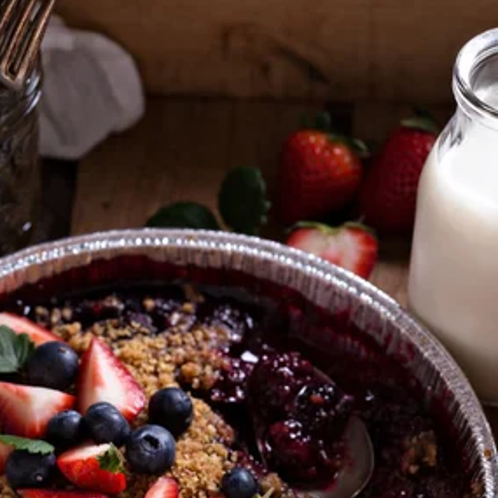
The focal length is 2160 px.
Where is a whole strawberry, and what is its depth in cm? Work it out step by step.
Location: (397, 175)
Edge pixels: (378, 228), (420, 116)
Size in pixels = sqrt((420 - 378)^2 + (228 - 116)^2) = 120 px
Physical size: about 4.8 cm
Distance from the camera = focal length * physical size / size in pixels = 2160 * 4.8 / 120 = 86.4 cm
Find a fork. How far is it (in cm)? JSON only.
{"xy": [21, 16], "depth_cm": 80.6}
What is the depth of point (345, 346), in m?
0.816
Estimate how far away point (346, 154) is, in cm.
88.1
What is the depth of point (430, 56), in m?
0.913
